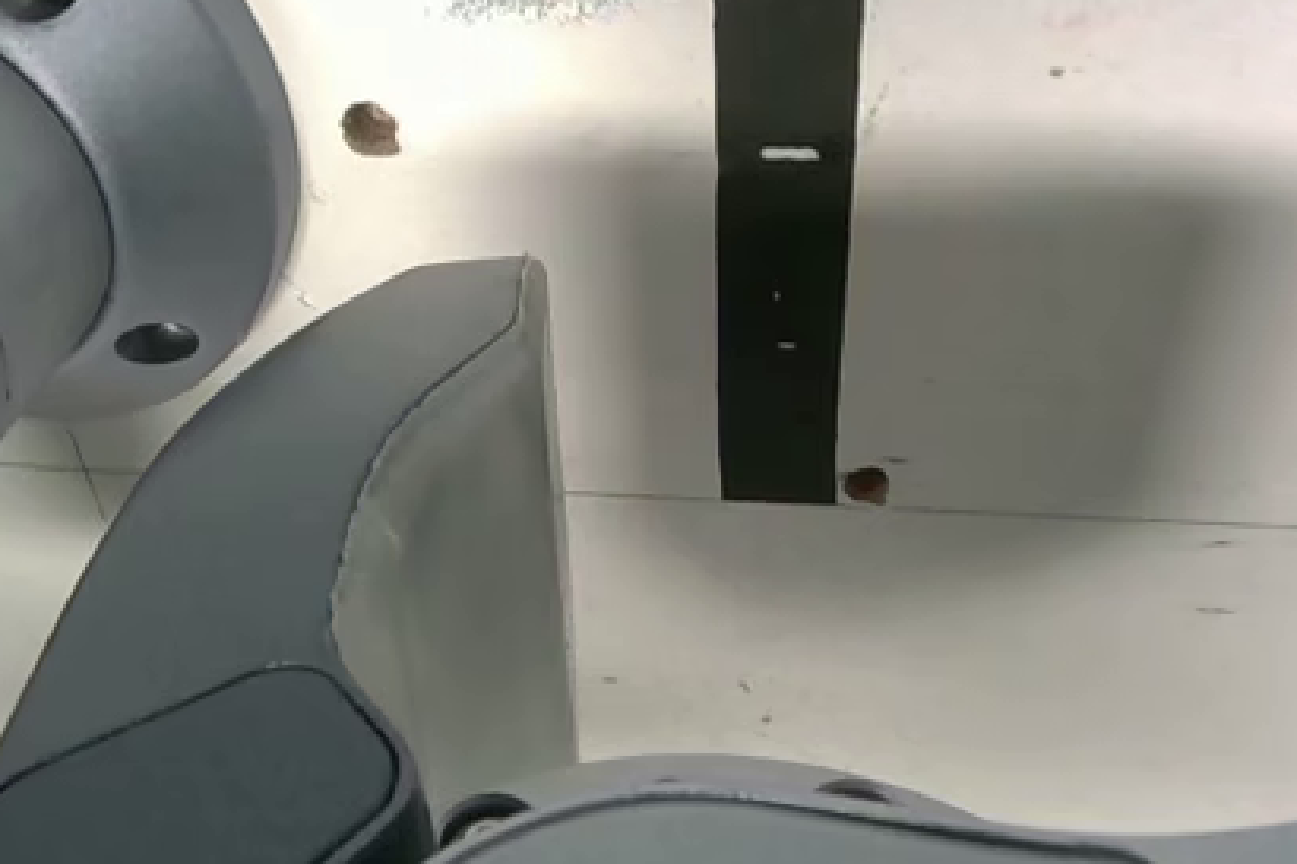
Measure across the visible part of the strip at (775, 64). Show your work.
Real span ≈ 2.0 cm
Edges: (716, 64), (858, 64)
Span in the image = 858 − 716 = 142 px
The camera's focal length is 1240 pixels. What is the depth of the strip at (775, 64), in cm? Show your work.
Distance = focal length × real span ÷ span in the image = 1240 × 2.0 ÷ 142 = 17.5 cm
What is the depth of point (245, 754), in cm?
7.0
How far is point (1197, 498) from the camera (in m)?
0.206
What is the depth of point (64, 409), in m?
0.214
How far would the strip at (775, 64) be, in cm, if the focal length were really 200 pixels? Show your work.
Distance = focal length × real span ÷ span in the image = 200 × 2.0 ÷ 142 = 2.8 cm
